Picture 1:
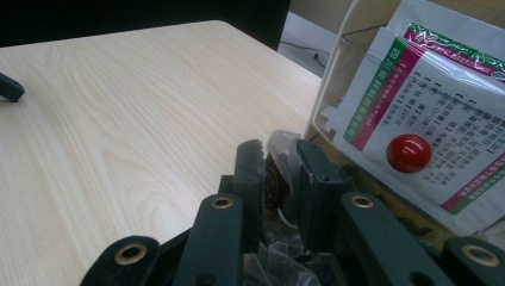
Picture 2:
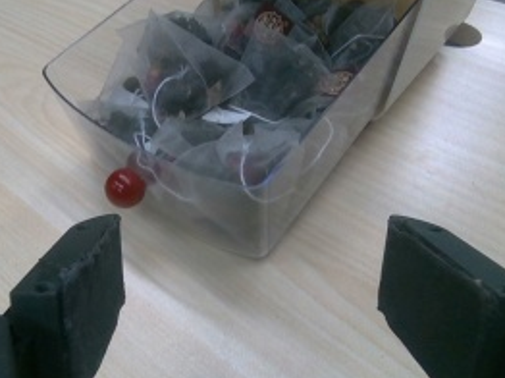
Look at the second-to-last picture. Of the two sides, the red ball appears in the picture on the right.
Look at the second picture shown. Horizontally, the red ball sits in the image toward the left.
